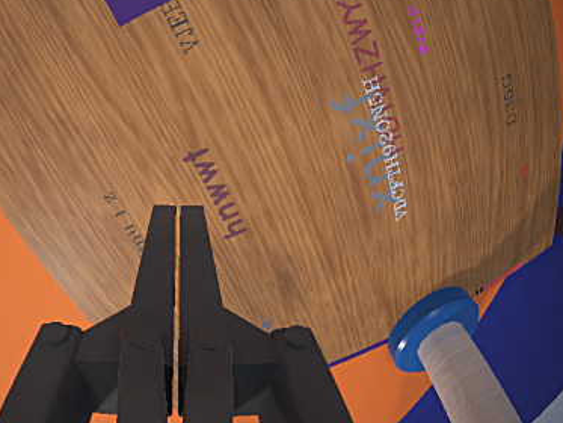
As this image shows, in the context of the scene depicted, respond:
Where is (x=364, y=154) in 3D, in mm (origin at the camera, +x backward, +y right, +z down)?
(-214, 50, -33)

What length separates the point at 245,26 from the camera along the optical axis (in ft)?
0.538

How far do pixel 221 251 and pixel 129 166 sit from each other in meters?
0.077

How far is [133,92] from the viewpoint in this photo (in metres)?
0.165

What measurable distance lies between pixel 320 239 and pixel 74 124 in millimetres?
162

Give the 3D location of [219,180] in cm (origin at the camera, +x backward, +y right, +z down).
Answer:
(-19.9, -3.4, -1.7)

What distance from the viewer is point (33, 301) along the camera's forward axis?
0.687 ft

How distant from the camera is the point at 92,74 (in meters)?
0.155

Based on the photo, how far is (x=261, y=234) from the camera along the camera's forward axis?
0.223 m

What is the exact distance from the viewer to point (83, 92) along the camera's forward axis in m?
0.158

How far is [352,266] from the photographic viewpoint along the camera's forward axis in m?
0.253

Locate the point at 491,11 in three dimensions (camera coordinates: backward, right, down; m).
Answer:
(-0.190, 0.145, -0.122)

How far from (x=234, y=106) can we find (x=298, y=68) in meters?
0.039

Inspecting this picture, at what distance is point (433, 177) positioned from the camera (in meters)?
0.234

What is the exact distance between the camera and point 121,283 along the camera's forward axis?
217 mm
